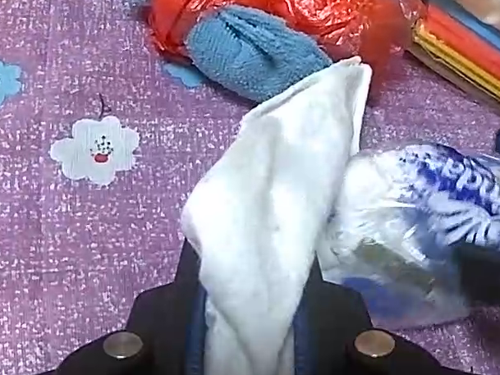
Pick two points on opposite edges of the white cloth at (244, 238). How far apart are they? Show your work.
Physical span ≈ 2.9 cm
Opposite edges: (181, 223), (315, 256)
Span in pixels = √((315 - 181)² + (256 - 223)²) = 138 px
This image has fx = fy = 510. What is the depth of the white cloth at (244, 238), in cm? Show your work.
Distance from the camera = focal length · physical span / span in pixels = 510 · 2.9 / 138 = 10.7 cm
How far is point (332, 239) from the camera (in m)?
0.128
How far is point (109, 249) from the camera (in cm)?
12.6
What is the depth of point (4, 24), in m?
0.158
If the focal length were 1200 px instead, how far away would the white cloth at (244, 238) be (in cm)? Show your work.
Distance from the camera = focal length · physical span / span in pixels = 1200 · 2.9 / 138 = 25.2 cm
